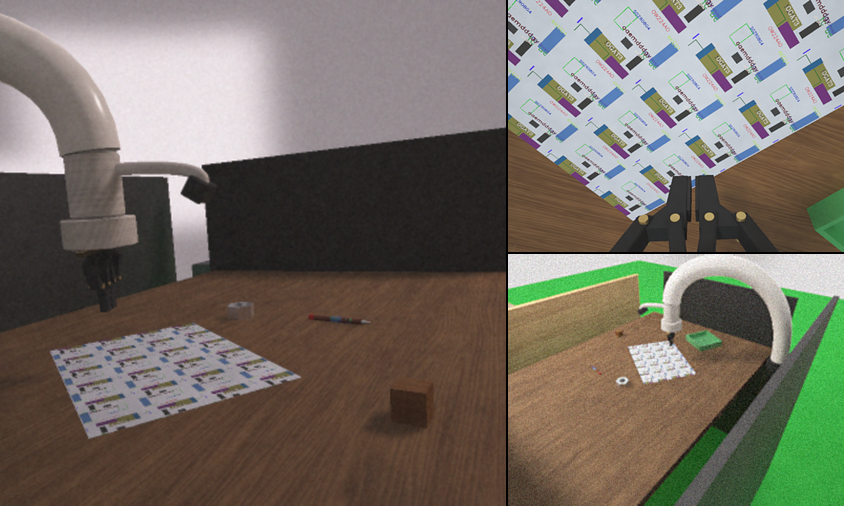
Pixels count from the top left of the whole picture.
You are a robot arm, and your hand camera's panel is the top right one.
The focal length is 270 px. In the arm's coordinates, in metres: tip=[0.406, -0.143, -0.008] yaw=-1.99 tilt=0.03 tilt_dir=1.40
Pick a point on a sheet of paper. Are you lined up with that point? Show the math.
Sheet of paper: pixel (679, 80)
Going straight down, the gripper lands at: (697, 119)
Error right in the image ~ -0.012 m
Error up in the image ~ 0.035 m
Image right, in the arm's axes = (cos(yaw), sin(yaw)) = (cos(-1.99), sin(-1.99)) = (-0.407, -0.913)
Image up, in the arm's axes = (-sin(yaw), cos(yaw)) = (0.913, -0.407)
Move = error right * image right + error up * image up = -0.012 * (-0.407, -0.913) + 0.035 * (0.913, -0.407) = (0.037, -0.003) m
New position = tip + move = (0.406, -0.143) + (0.037, -0.003) = (0.443, -0.146) m
Distance to move = sqrt(0.037**2 + (-0.003)**2) = 0.037 m
Lined up (within 0.02 m)? 0.037 >= 0.02, so no
